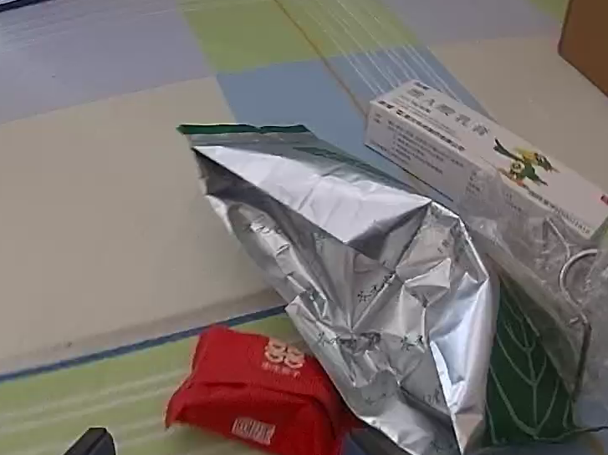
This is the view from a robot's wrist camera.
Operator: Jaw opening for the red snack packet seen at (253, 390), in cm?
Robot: It measures about 3.6 centimeters.
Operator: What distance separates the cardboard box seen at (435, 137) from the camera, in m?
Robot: It's about 0.271 meters away.
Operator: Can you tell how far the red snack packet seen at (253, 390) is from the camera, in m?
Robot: Somewhere near 0.198 meters.
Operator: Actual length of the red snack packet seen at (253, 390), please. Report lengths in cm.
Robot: Maybe 5.6 centimeters.
